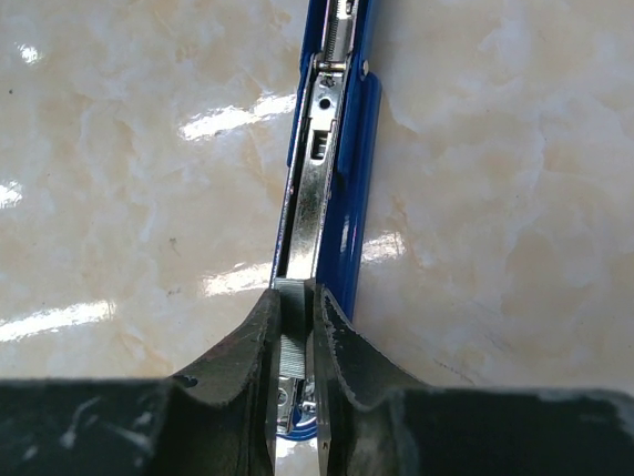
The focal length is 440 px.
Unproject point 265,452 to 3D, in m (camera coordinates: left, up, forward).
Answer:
(0.010, -0.043, 0.086)

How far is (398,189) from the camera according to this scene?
178 millimetres

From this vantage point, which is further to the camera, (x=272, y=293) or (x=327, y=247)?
(x=327, y=247)

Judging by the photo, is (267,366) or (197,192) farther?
(197,192)

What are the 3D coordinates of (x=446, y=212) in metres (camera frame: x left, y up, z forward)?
(-0.051, 0.010, 0.173)

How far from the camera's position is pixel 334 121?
15.9 centimetres

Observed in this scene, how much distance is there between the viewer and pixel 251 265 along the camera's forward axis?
192 millimetres

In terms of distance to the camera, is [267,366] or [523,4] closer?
[267,366]

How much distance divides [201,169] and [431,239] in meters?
0.108

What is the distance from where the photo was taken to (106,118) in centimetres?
21.6

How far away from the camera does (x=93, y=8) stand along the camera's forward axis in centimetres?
22.4

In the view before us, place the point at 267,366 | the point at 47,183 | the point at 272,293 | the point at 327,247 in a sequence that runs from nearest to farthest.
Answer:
the point at 267,366
the point at 272,293
the point at 327,247
the point at 47,183

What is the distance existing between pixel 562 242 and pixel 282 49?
14.2 cm

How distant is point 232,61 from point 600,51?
0.151m

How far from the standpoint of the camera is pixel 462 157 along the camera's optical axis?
0.173 m

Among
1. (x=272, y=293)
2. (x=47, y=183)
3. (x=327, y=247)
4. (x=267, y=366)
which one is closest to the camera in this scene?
(x=267, y=366)

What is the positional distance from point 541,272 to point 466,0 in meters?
0.113

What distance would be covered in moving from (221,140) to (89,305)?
10.4 cm

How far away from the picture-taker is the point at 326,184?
0.154m

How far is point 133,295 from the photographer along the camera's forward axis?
0.673 ft

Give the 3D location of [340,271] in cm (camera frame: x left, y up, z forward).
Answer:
(-0.9, -1.3, 16.8)

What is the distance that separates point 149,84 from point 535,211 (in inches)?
7.24

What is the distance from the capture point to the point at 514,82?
170mm
